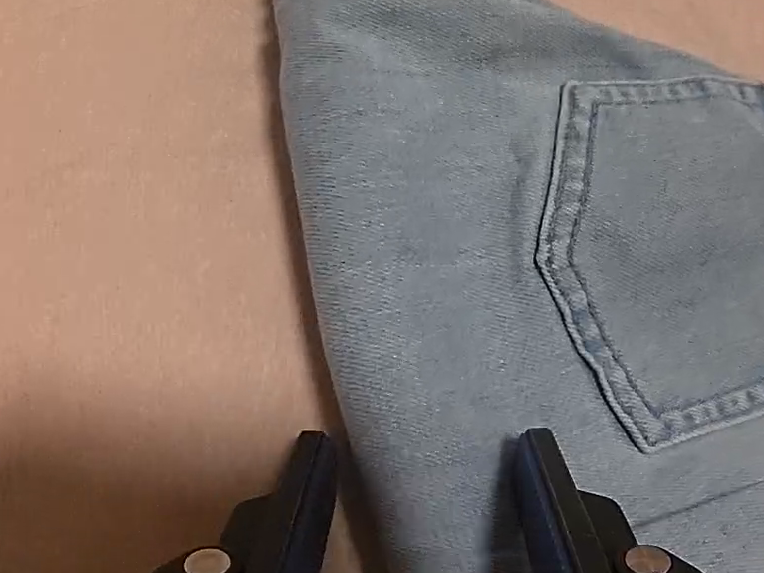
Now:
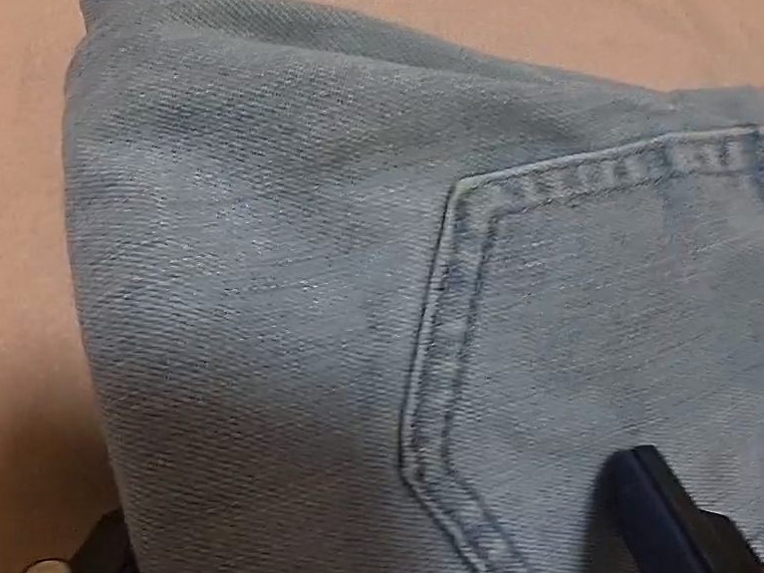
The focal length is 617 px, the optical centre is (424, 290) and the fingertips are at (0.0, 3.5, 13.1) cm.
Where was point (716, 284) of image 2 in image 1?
[750, 165]
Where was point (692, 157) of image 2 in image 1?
[721, 88]
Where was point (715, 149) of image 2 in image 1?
[736, 88]
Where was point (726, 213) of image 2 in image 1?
[750, 122]
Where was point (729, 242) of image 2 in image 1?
[755, 138]
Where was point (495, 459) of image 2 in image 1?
[604, 262]
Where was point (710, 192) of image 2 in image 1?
[737, 109]
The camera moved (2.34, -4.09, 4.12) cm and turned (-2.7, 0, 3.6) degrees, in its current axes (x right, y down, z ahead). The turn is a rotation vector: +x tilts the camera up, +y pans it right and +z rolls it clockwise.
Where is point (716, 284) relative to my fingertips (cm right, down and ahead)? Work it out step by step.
Same point in image 1: (750, 165)
Lens distortion: too large to triangulate
Depth by eye ≈ 11.2 cm
Right of the camera ≈ 5.8 cm
Down from the camera ≈ -0.1 cm
From the fingertips = (right, down, depth) - fingertips = (5.8, -0.1, 11.2) - (0.0, 3.5, 13.1) = (5.8, -3.6, -1.9) cm
Between the fingers? no
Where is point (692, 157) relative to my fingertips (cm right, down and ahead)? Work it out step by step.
Same point in image 1: (721, 88)
Lens distortion: too large to triangulate
Depth by eye ≈ 11.2 cm
Right of the camera ≈ 5.3 cm
Down from the camera ≈ -2.6 cm
From the fingertips = (right, down, depth) - fingertips = (5.3, -2.6, 11.2) - (0.0, 3.5, 13.1) = (5.3, -6.1, -1.9) cm
Between the fingers? no
